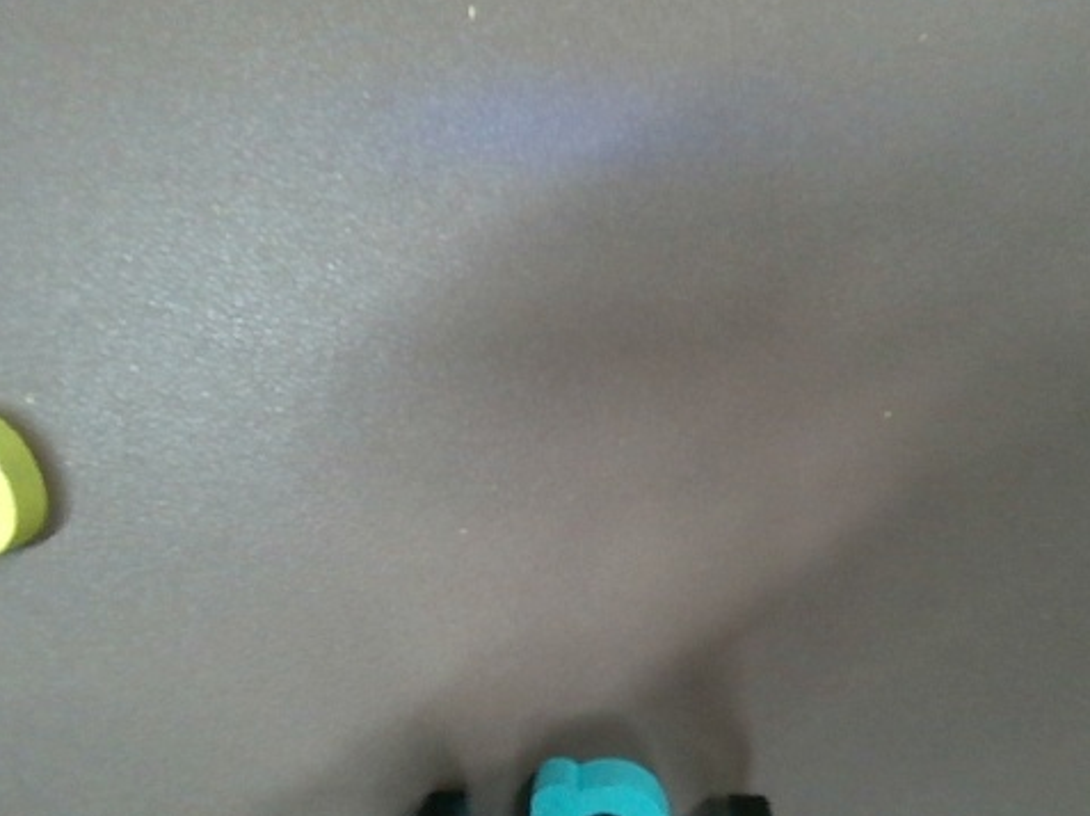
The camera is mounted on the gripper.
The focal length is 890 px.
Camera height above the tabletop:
142 millimetres.
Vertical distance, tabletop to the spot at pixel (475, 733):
0 millimetres.
